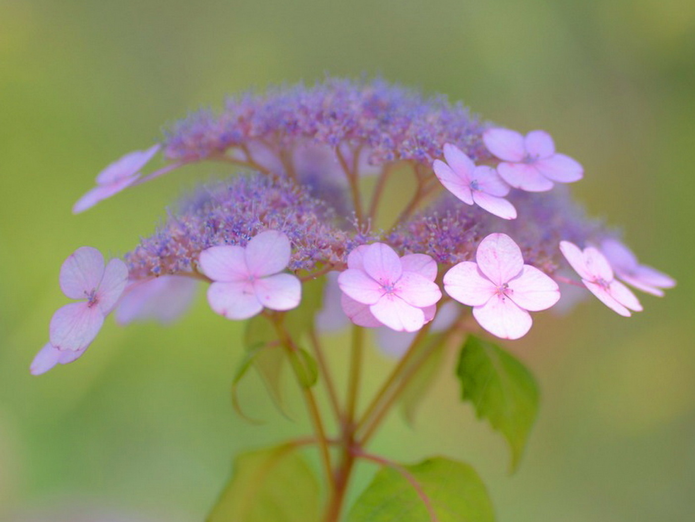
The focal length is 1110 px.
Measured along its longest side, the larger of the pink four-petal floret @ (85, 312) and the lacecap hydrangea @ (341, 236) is the lacecap hydrangea.
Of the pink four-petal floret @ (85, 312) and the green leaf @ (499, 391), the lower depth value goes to the pink four-petal floret.
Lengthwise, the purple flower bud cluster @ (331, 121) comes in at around 79 millimeters.
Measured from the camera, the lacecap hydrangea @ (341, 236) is 243 millimeters away.
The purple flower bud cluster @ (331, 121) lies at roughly 266 millimeters from the camera.
